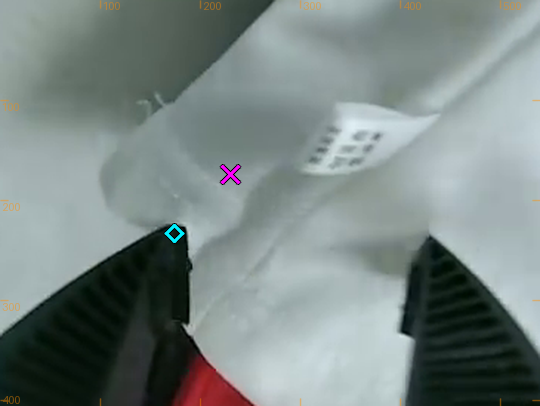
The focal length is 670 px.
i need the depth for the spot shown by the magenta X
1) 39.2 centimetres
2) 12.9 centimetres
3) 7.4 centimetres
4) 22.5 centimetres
2) 12.9 centimetres
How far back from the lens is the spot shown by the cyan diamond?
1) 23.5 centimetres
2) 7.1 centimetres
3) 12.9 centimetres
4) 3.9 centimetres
3) 12.9 centimetres
